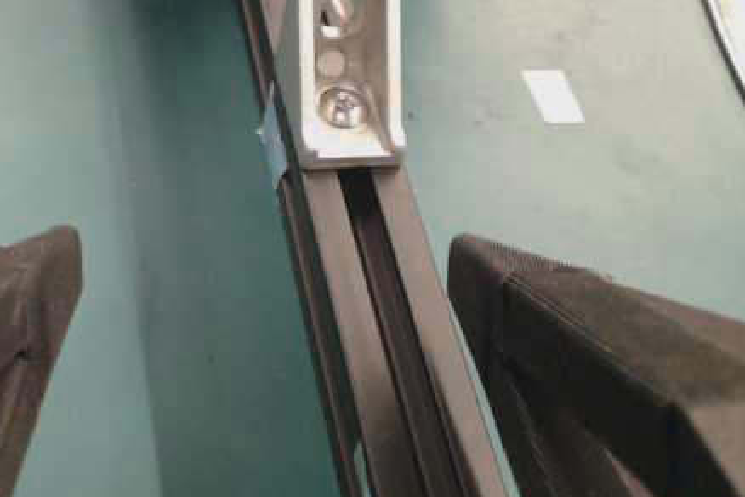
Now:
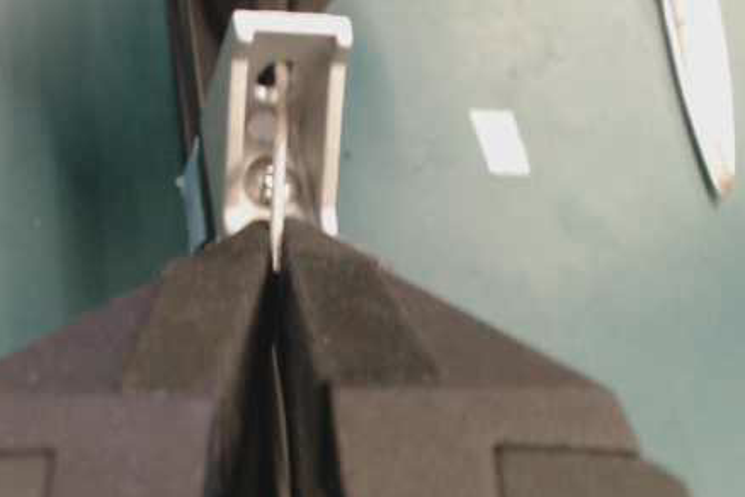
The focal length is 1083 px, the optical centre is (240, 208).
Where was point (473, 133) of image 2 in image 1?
[527, 90]
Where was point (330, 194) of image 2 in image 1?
[396, 110]
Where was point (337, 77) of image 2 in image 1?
[393, 2]
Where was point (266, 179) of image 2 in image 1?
[338, 104]
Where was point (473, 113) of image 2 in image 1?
[525, 73]
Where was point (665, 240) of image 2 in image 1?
[720, 171]
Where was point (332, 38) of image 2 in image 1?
out of view
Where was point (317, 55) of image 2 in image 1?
out of view
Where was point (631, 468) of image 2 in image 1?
moved
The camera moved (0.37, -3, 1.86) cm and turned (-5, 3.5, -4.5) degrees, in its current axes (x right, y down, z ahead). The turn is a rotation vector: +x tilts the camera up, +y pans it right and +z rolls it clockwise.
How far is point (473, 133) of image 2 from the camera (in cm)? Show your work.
Same point in image 1: (527, 90)
Lens distortion: small
Corrected for the turn = (527, 90) rotated by (5, -3.5, 4.5) degrees = (472, 16)
Parallax in y = 16 − 133 = -117 px
Pixels from centre = 16 − 208 = -192 px
Depth = (focal length × move down − pixels from centre × move ahead) ÷ parallax = (1083 × (-3) − (-192) × 1.86) ÷ (-117) = (-3249 − (-357.12)) ÷ (-117) = -2891.88 ÷ (-117) = 24.7 cm
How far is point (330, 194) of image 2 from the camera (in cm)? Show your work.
Same point in image 1: (396, 110)
Lens distortion: small
Corrected for the turn = (396, 110) rotated by (5, -3.5, 4.5) degrees = (341, 25)
Parallax in y = 25 − 194 = -169 px
Pixels from centre = 25 − 208 = -183 px
Depth = (focal length × move down − pixels from centre × move ahead) ÷ parallax = (1083 × (-3) − (-183) × 1.86) ÷ (-169) = (-3249 − (-340.38)) ÷ (-169) = -2908.62 ÷ (-169) = 17.2 cm
